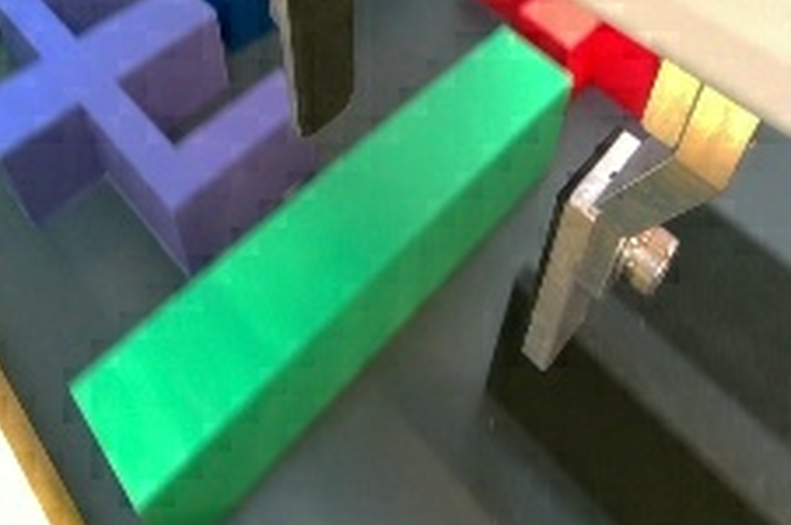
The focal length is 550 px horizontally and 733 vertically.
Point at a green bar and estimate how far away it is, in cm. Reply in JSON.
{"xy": [190, 411], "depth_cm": 15.1}
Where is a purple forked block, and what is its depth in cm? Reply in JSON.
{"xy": [113, 71], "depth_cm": 22.3}
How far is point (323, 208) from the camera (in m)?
0.186
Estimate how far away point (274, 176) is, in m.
0.226
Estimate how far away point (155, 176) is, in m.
0.199
